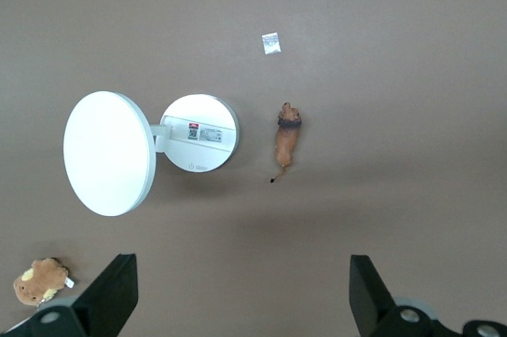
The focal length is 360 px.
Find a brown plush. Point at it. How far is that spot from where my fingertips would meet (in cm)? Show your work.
Where the fingertips would meet: at (244, 263), depth: about 16.4 cm
Brown plush: at (37, 285), depth: about 58.3 cm
Forward = object depth - fingertip depth = 58.3 - 16.4 = 41.9 cm
Right of the fingertips: about -36.4 cm
Down from the fingertips: about 19.6 cm
Distance = sqrt(forward^2 + right^2 + down^2) = sqrt(41.9^2 + (-36.4)^2 + 19.6^2) = 58.9 cm
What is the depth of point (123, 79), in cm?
57.9
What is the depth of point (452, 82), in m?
0.54
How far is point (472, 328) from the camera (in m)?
0.10
